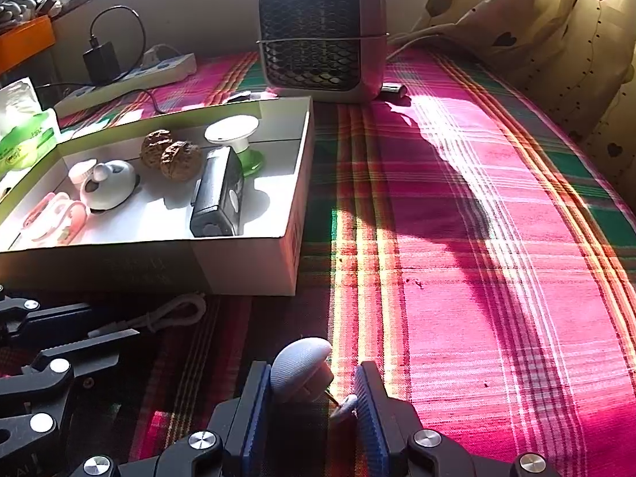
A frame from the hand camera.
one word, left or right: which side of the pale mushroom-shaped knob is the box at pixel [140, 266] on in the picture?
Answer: Left.
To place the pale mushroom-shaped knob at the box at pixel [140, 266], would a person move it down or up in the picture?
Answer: Up.
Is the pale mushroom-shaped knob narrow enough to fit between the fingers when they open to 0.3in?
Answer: No.
